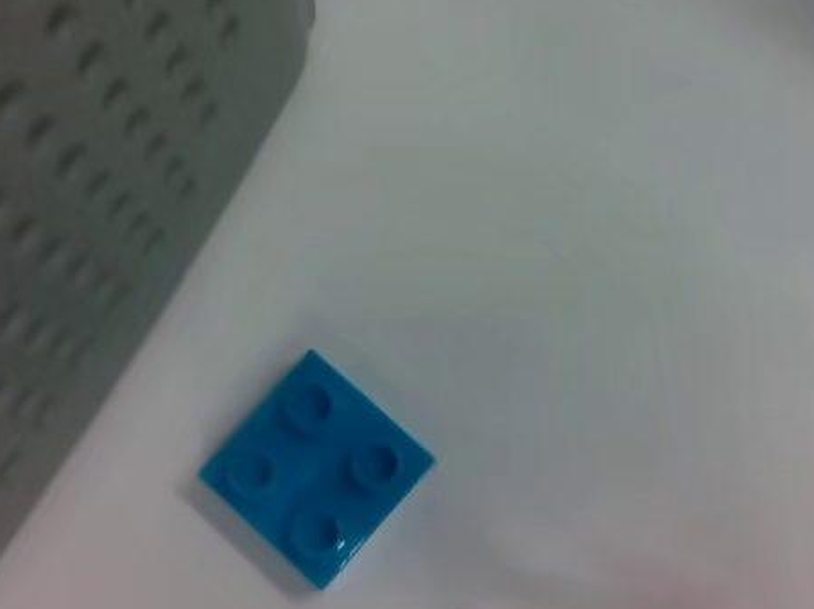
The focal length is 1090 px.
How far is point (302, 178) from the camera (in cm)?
21.8
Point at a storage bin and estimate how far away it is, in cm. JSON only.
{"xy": [25, 176], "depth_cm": 12.0}
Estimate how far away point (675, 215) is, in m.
0.216
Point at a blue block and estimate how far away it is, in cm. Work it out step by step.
Location: (318, 468)
Opposite edges: (256, 534), (375, 405)
Apparent size = sqrt((375 - 256)^2 + (534 - 405)^2) = 176 px
Actual size ≈ 3.1 cm
Distance = focal length * actual size / apparent size = 1090 * 3.1 / 176 = 19.2 cm
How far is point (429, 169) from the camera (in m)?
0.218
